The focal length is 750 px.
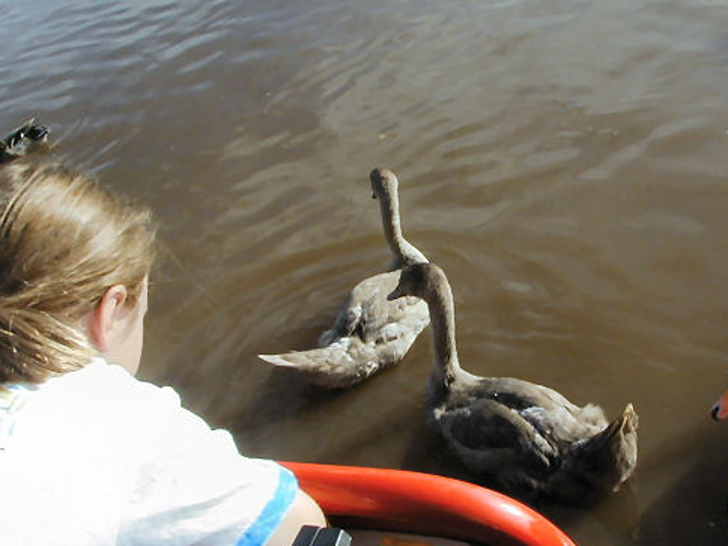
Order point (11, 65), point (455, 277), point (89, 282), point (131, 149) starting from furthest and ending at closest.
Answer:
point (11, 65) > point (131, 149) > point (455, 277) > point (89, 282)

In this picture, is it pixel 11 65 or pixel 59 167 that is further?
pixel 11 65

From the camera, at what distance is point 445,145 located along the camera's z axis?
6.60 meters

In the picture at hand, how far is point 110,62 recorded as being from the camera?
9726 millimetres

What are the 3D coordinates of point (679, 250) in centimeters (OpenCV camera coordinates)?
(211, -15, 495)

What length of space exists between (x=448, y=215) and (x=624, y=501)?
9.36 feet

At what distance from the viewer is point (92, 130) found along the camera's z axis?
329 inches

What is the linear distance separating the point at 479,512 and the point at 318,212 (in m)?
4.27

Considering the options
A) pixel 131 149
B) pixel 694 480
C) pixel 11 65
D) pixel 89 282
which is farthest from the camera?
pixel 11 65

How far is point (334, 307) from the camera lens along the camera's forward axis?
538 cm

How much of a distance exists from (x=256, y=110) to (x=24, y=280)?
633cm

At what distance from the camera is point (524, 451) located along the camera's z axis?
12.3ft

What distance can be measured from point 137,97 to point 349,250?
13.8 ft

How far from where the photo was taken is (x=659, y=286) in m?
4.72

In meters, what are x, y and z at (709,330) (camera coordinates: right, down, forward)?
(2.03, 0.34, 4.34)

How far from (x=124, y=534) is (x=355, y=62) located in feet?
23.5

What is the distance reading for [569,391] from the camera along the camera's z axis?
426 cm

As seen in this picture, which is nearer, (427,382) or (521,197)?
(427,382)

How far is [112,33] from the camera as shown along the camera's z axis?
1055cm

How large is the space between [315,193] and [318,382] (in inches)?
90.0

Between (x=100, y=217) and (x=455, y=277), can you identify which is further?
(x=455, y=277)

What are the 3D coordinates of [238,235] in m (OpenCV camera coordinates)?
(-1.02, -0.31, 6.14)

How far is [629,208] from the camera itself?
17.8 feet
